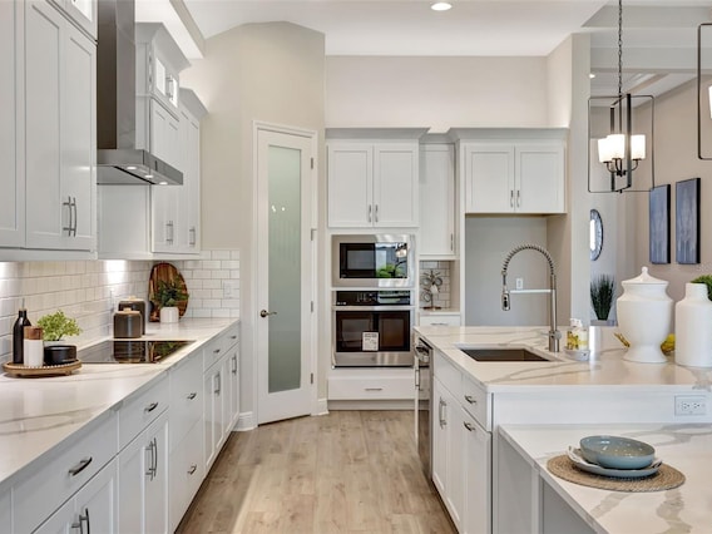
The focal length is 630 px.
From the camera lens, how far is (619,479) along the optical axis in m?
1.62

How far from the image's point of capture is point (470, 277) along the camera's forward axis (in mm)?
6336

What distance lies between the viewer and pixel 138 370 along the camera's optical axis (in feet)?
8.60

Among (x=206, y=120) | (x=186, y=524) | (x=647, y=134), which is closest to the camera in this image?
(x=186, y=524)

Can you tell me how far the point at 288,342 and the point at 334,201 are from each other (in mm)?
1334

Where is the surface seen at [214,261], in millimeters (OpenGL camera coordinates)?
(-1147, 46, -5132)

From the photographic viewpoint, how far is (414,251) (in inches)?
226

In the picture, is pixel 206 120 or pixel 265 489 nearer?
pixel 265 489

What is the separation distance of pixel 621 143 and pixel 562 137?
1382mm

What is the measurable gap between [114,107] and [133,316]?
4.30 ft

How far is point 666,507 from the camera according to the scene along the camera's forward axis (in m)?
1.43

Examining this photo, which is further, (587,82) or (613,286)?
(613,286)

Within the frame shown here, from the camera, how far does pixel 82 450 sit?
1.78 m

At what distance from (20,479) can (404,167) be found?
4.72m

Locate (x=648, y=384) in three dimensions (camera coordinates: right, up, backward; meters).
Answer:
(1.05, -0.42, -2.31)

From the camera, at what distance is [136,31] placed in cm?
351

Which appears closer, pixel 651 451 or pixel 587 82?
pixel 651 451

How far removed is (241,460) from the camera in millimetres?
4305

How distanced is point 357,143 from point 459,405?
11.0 feet

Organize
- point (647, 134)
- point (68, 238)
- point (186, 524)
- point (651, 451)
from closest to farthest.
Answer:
1. point (651, 451)
2. point (68, 238)
3. point (186, 524)
4. point (647, 134)

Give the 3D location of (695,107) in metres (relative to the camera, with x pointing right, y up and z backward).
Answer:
(3.81, 1.80, -7.24)

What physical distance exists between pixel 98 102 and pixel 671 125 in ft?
22.9

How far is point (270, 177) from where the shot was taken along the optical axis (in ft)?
17.1
